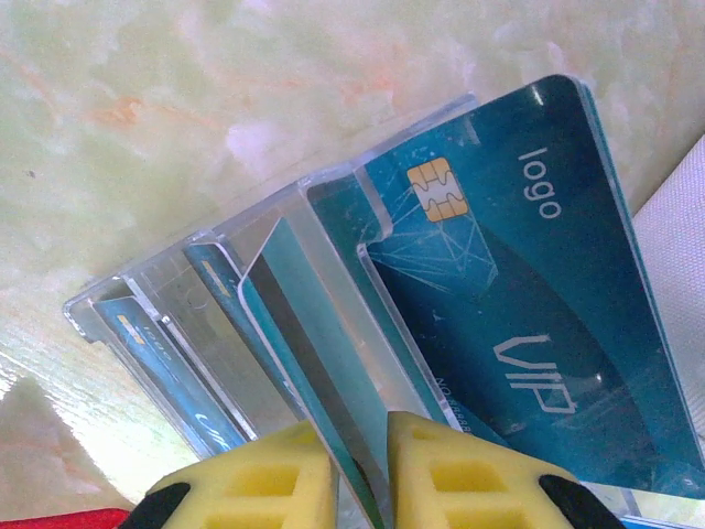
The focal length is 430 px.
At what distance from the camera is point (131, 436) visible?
15.8 cm

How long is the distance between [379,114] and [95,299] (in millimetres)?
122

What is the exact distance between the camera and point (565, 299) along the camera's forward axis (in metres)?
0.07

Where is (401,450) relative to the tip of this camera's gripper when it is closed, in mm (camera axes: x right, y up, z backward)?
(6, 5, 19)

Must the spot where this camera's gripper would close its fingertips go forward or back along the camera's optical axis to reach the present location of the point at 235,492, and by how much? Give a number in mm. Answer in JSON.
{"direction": "back", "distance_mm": 26}

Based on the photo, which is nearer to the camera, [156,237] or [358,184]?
[358,184]

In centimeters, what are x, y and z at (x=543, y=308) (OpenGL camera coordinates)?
(3.3, -0.8, -7.5)

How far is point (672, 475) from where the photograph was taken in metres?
0.08

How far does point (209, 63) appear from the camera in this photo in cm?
14.4

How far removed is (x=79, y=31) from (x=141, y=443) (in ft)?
0.47

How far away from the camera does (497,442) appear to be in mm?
102

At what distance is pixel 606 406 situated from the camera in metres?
0.08

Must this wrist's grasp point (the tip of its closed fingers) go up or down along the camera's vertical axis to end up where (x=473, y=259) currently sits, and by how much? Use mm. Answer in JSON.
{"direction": "up", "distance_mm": 37}

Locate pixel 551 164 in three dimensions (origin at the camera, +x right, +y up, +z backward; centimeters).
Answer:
(2.8, 1.4, -6.1)

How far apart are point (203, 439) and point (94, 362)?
0.162ft

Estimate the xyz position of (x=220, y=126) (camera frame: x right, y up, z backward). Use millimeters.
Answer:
(-47, 48, -148)

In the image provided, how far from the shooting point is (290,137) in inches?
6.13

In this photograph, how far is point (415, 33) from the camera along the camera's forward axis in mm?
162

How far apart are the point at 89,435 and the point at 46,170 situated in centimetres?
9.4

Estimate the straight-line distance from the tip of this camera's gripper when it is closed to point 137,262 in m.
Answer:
0.10

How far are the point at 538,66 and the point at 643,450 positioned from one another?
0.16 m

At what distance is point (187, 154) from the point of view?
0.481 feet

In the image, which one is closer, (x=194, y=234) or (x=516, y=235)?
(x=516, y=235)

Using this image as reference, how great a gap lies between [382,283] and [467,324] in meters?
0.02
